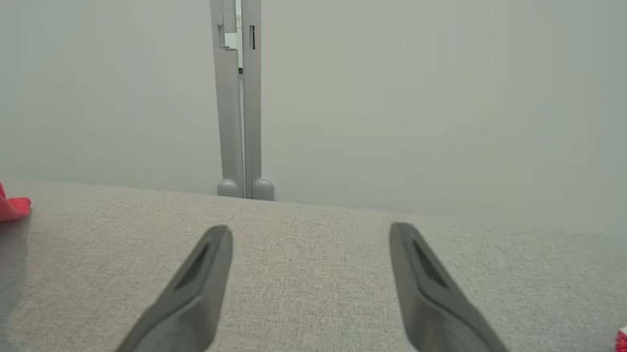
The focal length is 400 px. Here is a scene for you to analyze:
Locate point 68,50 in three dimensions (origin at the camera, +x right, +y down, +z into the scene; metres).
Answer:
(-0.414, -0.212, 0.658)

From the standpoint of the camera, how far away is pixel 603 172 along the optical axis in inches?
26.29

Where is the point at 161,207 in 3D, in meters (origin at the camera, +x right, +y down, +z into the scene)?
(-0.144, 0.030, 0.368)

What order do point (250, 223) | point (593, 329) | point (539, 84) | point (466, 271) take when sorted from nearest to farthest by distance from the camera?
point (593, 329), point (466, 271), point (250, 223), point (539, 84)

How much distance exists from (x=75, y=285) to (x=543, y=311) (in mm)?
317

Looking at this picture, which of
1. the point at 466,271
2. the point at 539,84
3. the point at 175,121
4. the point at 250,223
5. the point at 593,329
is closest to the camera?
the point at 593,329

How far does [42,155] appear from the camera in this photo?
74.5 cm

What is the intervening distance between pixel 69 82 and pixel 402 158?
23.49 inches

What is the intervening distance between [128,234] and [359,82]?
447mm

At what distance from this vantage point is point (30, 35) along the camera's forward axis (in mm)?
653

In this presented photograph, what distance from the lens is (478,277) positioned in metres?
0.298

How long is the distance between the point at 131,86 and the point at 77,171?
222 millimetres

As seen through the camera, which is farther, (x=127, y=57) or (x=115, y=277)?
(x=127, y=57)

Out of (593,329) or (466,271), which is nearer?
(593,329)

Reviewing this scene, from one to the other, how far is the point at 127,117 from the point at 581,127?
756 mm

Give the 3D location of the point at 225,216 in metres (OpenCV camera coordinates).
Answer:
(-0.080, 0.038, 0.359)

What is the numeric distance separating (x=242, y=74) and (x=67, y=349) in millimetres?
529

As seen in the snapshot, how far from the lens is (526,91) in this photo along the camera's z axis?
628mm

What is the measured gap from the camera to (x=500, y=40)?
604 millimetres

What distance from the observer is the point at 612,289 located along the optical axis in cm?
30.1

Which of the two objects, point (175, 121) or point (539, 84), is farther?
point (175, 121)

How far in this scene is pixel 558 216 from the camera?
27.87 inches

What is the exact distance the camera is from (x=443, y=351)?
0.073 m
